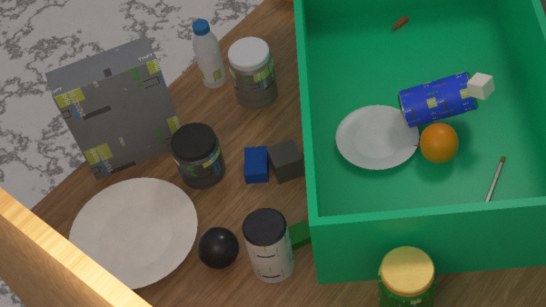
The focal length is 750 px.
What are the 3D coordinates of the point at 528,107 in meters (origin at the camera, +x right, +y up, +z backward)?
(0.444, 0.080, -1.301)

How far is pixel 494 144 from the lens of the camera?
4.148 feet

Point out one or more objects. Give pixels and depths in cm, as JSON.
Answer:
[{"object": "jar", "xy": [198, 155], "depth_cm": 121.3}]

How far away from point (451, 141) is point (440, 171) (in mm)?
62

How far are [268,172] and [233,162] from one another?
7.1 centimetres

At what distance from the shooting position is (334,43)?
57.42 inches

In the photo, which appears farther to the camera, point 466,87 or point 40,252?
point 466,87

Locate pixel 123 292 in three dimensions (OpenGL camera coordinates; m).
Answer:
(-0.132, -0.123, -0.656)

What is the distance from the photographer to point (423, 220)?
101.1 cm

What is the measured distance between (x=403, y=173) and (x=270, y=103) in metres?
0.28

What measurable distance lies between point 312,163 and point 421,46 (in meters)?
0.47

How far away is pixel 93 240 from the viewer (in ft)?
4.07

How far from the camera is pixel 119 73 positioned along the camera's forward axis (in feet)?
3.84

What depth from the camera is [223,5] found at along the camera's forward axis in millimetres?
2656

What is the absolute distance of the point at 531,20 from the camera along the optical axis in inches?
48.75

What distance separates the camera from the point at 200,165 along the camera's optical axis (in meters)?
1.23
